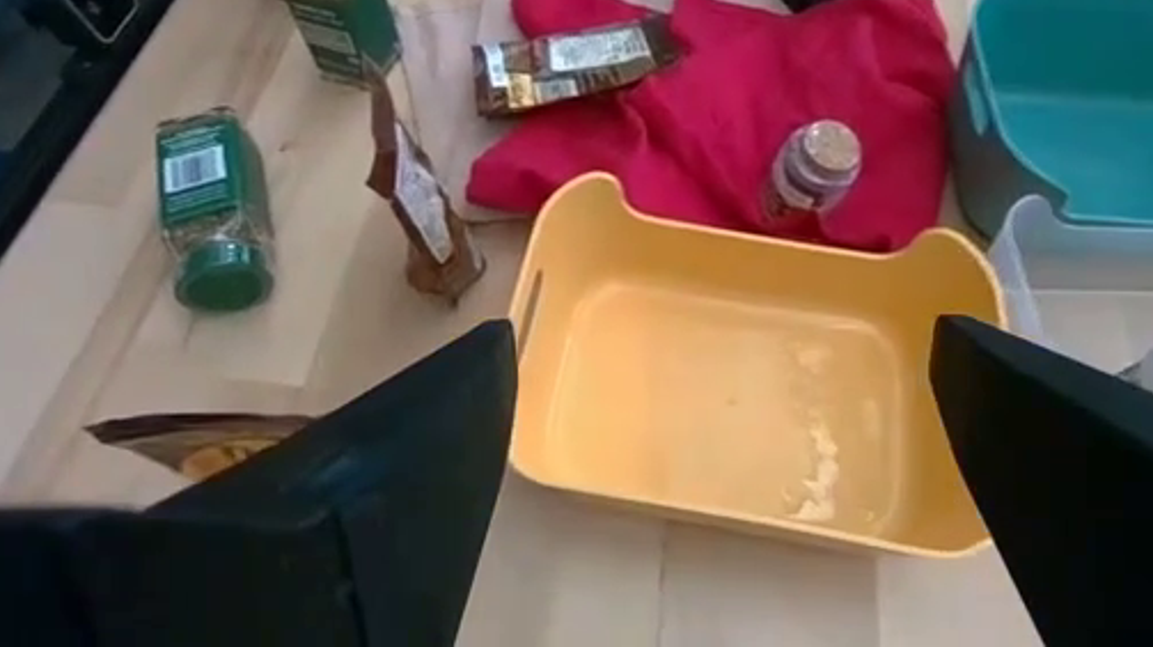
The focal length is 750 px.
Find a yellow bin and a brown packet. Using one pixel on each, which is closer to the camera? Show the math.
Yellow bin: pixel (725, 349), depth ≈ 38.8 cm
Brown packet: pixel (567, 65), depth ≈ 45.0 cm
Comparison: 38.8 < 45.0
Closer: yellow bin
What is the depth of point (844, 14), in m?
0.497
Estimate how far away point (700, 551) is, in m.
0.338
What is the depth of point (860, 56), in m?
0.472
